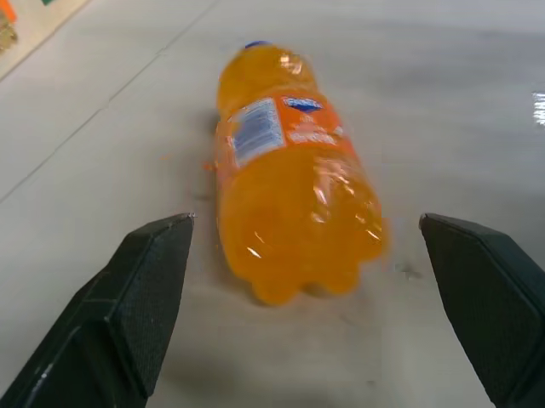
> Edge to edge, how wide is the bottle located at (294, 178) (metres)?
About 0.056 metres across.
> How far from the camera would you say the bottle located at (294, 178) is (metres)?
About 0.109 metres.
